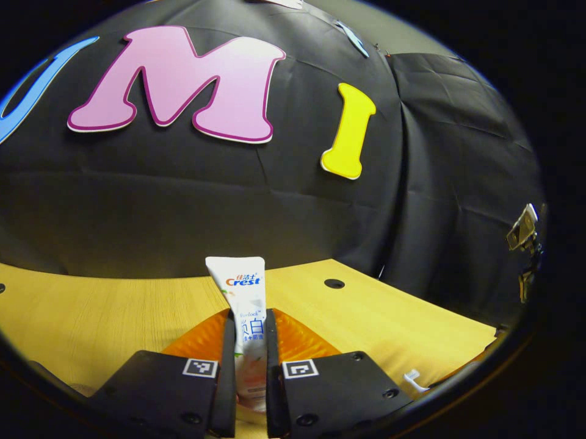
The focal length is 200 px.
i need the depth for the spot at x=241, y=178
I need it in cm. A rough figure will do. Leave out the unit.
33
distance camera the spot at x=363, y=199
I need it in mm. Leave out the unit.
556
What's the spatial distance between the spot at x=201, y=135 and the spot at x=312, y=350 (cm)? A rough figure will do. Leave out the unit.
33
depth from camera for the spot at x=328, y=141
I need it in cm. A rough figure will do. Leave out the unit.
41
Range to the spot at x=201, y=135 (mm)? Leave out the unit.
260
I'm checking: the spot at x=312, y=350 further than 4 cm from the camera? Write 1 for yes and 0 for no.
1
